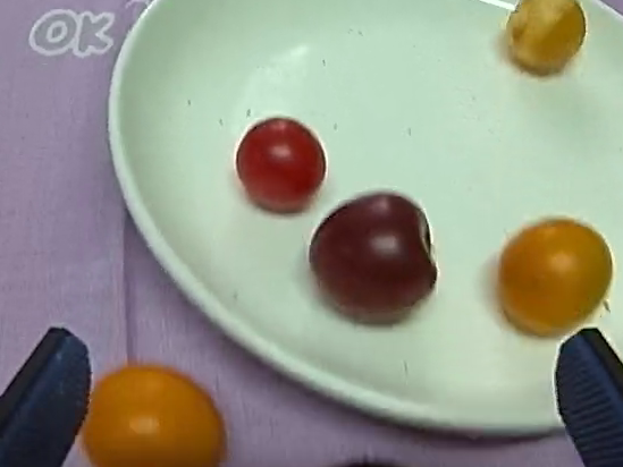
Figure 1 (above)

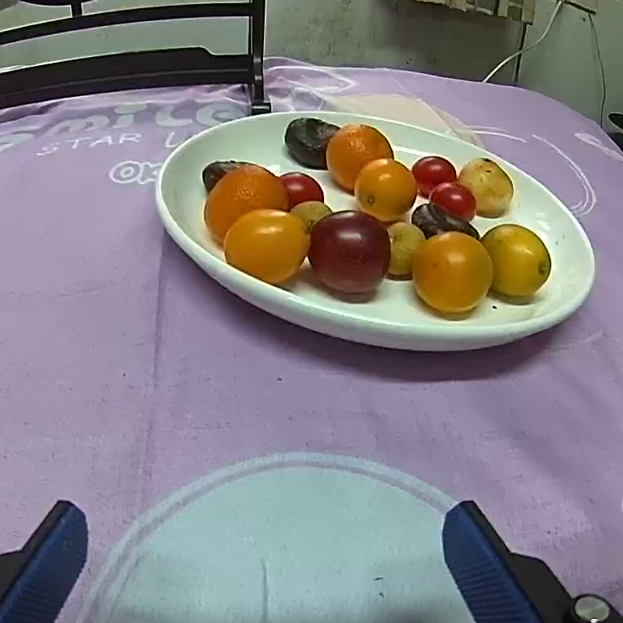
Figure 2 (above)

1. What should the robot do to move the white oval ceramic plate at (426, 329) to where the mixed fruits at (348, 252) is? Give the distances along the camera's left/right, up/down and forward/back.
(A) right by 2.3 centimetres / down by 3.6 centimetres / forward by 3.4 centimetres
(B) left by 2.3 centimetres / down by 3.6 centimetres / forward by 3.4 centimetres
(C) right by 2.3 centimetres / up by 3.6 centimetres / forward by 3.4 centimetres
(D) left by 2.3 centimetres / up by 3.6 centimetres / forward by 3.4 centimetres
D
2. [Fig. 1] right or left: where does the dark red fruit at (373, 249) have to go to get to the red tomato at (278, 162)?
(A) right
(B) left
B
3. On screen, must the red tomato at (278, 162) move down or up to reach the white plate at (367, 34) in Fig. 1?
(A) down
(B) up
B
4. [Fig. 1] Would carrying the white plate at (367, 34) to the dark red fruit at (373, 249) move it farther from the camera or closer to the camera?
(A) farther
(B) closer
B
